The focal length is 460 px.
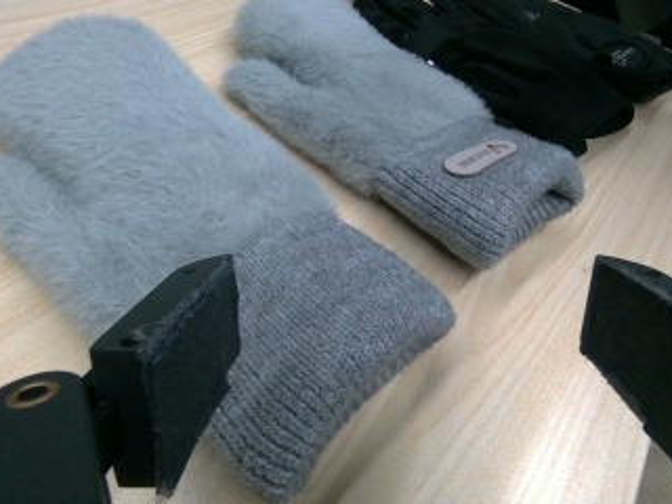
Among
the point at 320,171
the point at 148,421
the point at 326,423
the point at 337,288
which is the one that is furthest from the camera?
the point at 320,171

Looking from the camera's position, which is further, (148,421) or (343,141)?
(343,141)

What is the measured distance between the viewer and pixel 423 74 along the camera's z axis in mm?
234

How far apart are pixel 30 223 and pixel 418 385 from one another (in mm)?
146

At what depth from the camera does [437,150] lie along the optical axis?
19.6 centimetres

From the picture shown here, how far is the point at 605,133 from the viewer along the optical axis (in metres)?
0.27

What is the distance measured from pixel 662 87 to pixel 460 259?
9.76 inches

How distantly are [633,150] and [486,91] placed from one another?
100 millimetres

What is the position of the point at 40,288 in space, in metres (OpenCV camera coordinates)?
(-0.102, 0.013, 0.165)

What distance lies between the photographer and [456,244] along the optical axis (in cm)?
17.7

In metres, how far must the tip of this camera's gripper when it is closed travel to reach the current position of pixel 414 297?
0.03

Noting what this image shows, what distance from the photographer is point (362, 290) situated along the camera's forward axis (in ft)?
0.47

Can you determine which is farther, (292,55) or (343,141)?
(292,55)

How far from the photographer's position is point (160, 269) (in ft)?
0.48

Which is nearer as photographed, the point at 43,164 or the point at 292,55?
the point at 43,164

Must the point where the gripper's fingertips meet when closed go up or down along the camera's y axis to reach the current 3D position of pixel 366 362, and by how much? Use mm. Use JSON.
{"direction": "down", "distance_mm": 23}

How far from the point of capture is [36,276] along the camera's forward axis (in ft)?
0.53

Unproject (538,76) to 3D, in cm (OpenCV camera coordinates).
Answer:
(13.3, -11.5, 28.9)

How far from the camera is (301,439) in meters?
0.12

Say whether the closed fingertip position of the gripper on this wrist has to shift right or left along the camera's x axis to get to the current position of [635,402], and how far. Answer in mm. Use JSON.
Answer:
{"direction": "right", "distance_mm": 37}

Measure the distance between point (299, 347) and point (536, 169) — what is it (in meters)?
0.12

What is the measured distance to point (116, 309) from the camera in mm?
141

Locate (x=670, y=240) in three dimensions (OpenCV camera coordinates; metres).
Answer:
(0.172, -0.006, 0.220)

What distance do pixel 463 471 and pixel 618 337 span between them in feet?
0.26

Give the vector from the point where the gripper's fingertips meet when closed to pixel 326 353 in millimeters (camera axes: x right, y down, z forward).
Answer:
(-21, 21, 14)

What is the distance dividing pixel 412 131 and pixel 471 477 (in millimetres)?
143

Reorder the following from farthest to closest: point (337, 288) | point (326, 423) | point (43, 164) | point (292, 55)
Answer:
point (292, 55), point (43, 164), point (337, 288), point (326, 423)
